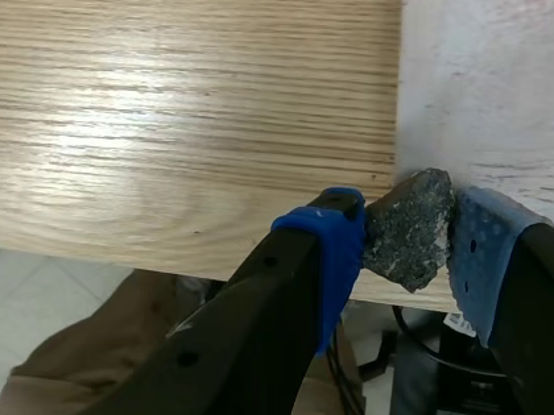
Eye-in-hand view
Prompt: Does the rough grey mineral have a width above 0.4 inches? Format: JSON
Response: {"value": true}

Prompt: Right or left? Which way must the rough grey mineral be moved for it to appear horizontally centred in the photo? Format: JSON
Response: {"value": "left"}

